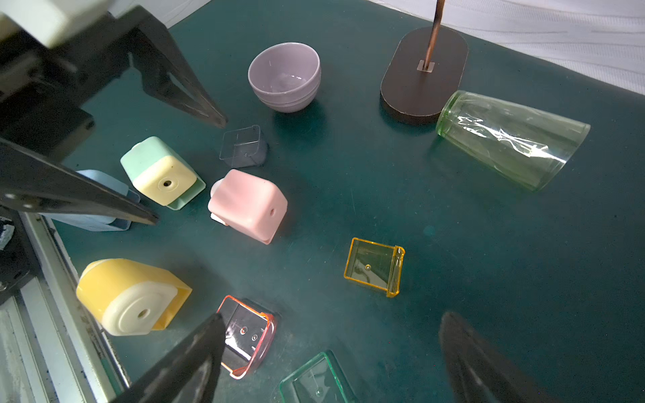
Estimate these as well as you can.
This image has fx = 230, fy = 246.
<question>will need to grip the yellow tray, how wide is it
In cm, please. A rough figure will do.</question>
<answer>Best guess: 6 centimeters.</answer>
<question>which of the yellow tray and the lilac bowl does the camera see from farther away</question>
<answer>It's the lilac bowl.</answer>
